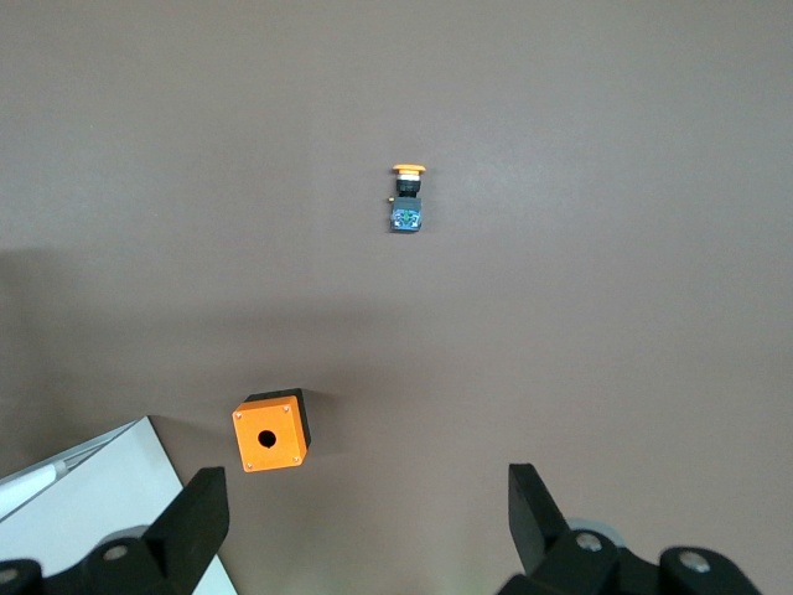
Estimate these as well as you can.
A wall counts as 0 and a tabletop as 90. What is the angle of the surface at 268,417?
87 deg
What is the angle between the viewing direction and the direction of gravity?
8 deg
